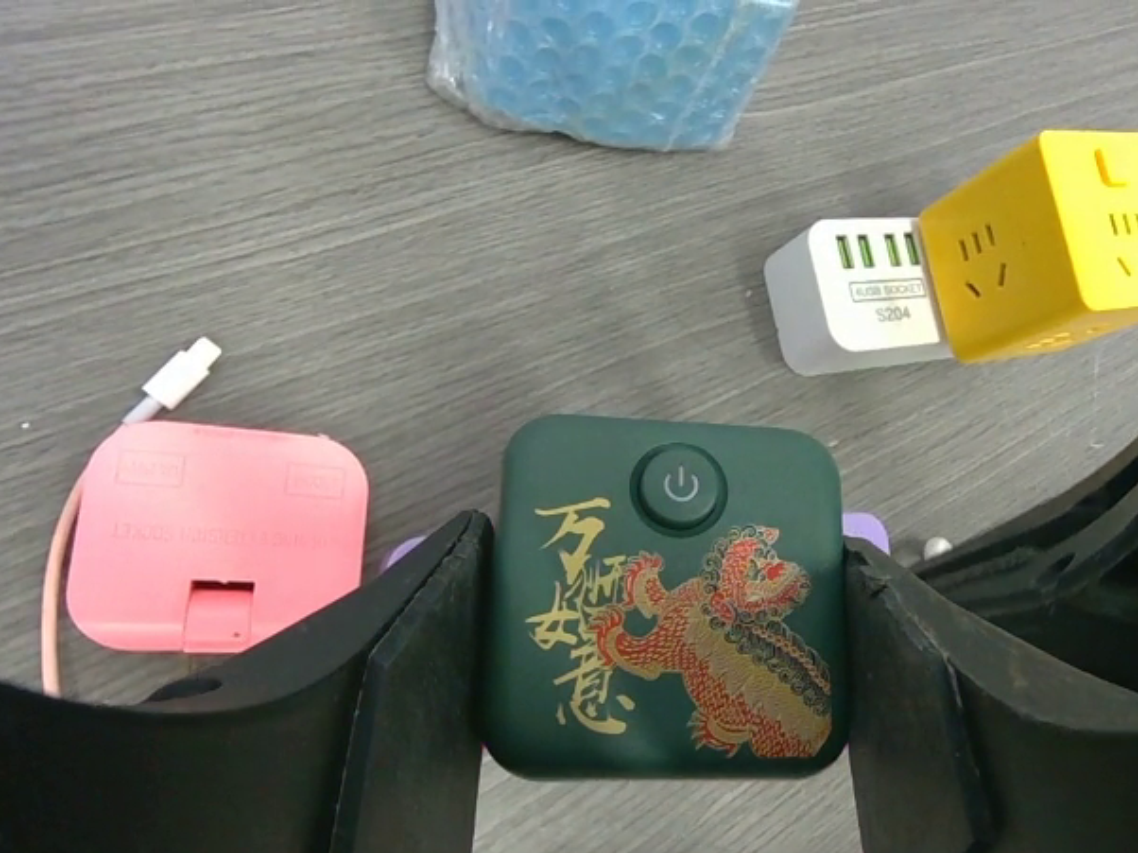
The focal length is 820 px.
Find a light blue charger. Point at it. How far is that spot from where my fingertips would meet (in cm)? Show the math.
Where the fingertips would meet: pixel (674, 557), depth ~ 14.9 cm
Light blue charger: pixel (628, 74), depth ~ 25.3 cm
Forward = object depth - fingertip depth = 25.3 - 14.9 = 10.4 cm
Right of the fingertips ~ -1.7 cm
Down from the fingertips ~ -13.7 cm
Total distance = sqrt(forward**2 + right**2 + down**2) = sqrt(10.4**2 + (-1.7)**2 + (-13.7)**2) = 17.3 cm
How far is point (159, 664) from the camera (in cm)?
20.8
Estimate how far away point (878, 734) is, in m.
0.12
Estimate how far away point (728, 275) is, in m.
0.30
